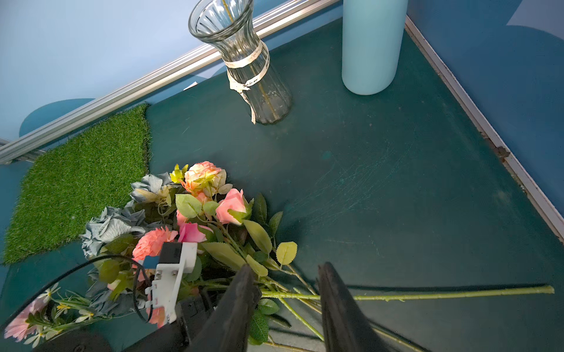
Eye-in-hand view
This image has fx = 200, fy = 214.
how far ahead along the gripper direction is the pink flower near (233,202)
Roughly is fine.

Approx. 23 centimeters.

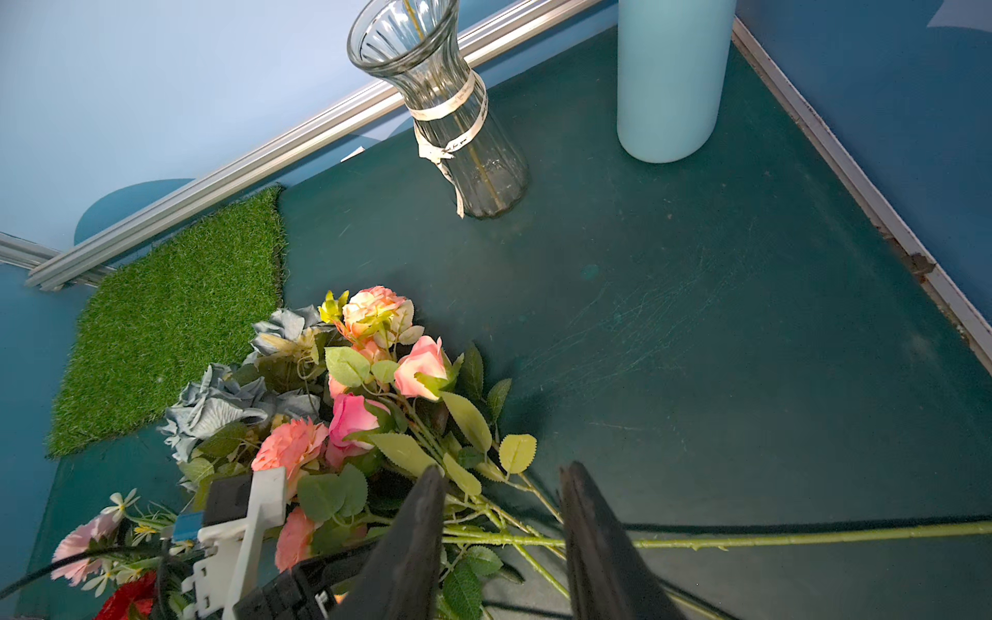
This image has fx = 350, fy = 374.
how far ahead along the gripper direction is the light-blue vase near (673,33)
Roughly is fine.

Approx. 26 centimeters.

